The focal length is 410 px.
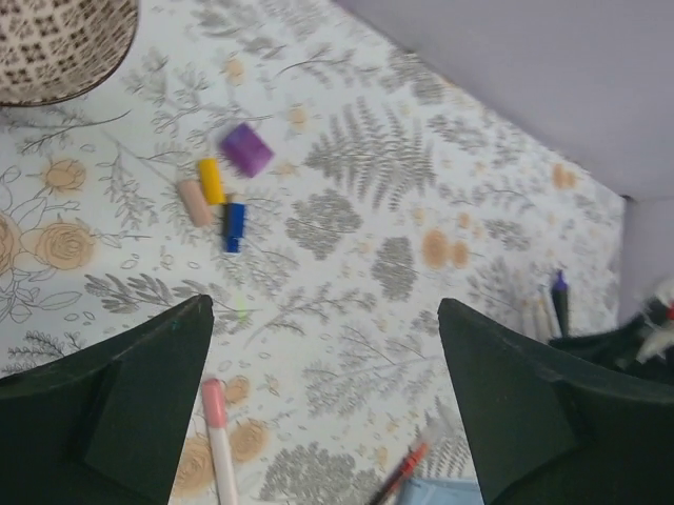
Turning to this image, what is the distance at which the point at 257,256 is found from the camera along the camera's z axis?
0.984 feet

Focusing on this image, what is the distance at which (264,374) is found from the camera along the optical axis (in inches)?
11.93

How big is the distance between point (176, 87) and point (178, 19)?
46mm

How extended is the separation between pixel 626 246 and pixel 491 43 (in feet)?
1.880

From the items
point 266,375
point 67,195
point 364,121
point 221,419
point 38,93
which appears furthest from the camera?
point 364,121

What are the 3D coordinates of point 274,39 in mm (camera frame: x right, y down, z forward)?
(-41, -163, 309)

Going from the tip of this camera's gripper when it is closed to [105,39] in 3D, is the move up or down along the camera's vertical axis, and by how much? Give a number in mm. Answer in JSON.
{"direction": "up", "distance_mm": 126}

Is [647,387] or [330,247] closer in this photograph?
[647,387]

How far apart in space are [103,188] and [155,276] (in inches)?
2.35

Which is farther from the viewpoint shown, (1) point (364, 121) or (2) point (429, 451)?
(2) point (429, 451)

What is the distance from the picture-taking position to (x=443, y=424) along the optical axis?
42.6cm

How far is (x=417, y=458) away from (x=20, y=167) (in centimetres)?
38.9

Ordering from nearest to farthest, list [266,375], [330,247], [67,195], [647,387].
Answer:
[647,387], [67,195], [266,375], [330,247]

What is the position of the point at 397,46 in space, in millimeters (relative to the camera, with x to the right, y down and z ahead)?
(65, -199, 389)

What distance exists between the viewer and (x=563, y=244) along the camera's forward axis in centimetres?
58.8

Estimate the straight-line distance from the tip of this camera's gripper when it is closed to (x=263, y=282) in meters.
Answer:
0.160

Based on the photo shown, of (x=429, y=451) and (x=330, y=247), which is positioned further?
(x=429, y=451)

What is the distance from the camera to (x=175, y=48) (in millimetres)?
265

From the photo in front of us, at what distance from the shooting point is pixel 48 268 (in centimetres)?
22.4

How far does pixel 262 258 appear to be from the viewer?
0.993 feet

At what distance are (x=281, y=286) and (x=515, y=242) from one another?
1.101ft

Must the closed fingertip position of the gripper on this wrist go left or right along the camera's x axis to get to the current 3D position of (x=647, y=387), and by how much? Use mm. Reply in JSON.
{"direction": "right", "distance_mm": 57}

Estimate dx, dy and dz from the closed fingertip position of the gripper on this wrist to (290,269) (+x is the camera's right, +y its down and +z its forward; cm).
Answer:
(-2.8, -0.8, 16.7)

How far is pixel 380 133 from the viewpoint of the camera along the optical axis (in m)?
0.374

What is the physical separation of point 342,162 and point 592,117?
356 mm

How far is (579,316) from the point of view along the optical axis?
621mm

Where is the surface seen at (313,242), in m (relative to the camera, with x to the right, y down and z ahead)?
(-0.012, -0.011, 0.329)
